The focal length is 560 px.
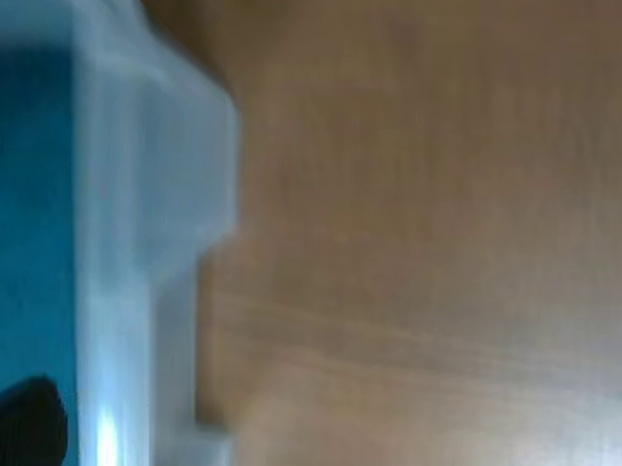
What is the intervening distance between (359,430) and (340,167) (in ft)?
0.411

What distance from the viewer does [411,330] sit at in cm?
26.1

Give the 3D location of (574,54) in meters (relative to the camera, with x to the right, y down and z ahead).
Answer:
(0.113, -0.076, 0.232)

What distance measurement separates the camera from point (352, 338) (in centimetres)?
26.7

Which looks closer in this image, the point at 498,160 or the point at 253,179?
the point at 498,160

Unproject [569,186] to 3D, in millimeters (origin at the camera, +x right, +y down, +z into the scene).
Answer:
(112, -20, 239)

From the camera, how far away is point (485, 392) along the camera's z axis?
10.15 inches

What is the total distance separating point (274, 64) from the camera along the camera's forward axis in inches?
10.14

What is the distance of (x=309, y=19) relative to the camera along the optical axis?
0.252 m

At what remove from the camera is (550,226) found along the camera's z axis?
0.798ft

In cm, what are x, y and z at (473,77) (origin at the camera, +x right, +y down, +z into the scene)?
(7.2, -6.8, 24.1)

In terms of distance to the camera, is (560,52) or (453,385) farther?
(453,385)

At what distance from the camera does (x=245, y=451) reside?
0.285m

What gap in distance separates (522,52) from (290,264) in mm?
141

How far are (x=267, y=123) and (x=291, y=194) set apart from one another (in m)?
0.035

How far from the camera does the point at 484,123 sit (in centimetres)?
24.3

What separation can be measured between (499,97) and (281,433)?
0.618 feet

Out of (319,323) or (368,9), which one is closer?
(368,9)

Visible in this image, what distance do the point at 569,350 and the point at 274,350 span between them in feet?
0.442

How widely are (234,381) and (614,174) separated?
199 mm

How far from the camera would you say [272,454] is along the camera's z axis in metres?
0.282
